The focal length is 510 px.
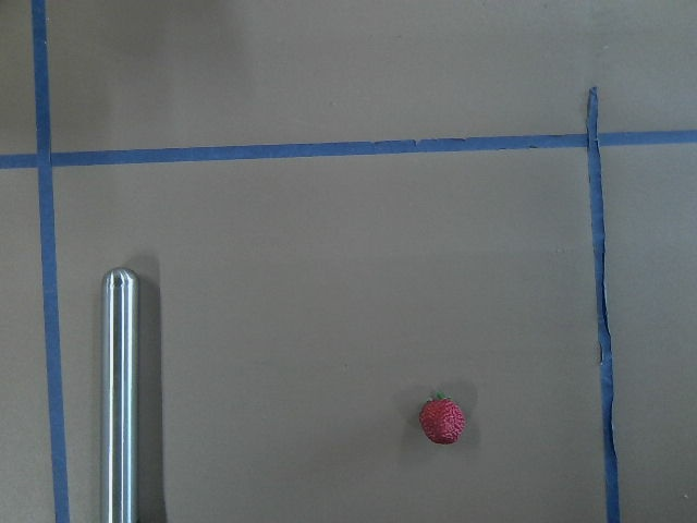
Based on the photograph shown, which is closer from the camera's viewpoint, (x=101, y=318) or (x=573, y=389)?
(x=101, y=318)

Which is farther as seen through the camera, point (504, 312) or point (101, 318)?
point (504, 312)

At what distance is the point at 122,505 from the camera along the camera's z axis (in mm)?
336

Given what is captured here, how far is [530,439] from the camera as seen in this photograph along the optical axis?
14.73 inches

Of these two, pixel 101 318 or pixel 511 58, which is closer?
pixel 101 318

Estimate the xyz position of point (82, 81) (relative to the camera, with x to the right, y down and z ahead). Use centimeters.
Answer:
(-18.9, -13.0, 35.8)

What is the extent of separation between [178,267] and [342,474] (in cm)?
19.0

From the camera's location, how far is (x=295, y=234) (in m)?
0.366

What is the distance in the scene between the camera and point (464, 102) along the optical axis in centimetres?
37.4

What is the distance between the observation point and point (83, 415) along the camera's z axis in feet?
1.166

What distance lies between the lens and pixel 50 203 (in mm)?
356

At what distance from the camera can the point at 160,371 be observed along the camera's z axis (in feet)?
1.177

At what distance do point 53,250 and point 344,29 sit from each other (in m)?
0.260

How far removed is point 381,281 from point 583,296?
0.151 metres

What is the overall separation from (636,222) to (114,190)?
38.3cm

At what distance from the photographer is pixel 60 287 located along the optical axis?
1.167ft

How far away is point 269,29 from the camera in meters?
0.366

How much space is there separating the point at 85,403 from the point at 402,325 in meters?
0.231

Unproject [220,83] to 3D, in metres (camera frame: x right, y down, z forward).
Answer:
(-0.092, -0.130, 0.364)

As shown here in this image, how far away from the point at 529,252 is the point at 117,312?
0.295 meters

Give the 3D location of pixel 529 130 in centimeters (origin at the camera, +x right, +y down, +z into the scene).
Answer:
(13.4, -10.0, 37.7)
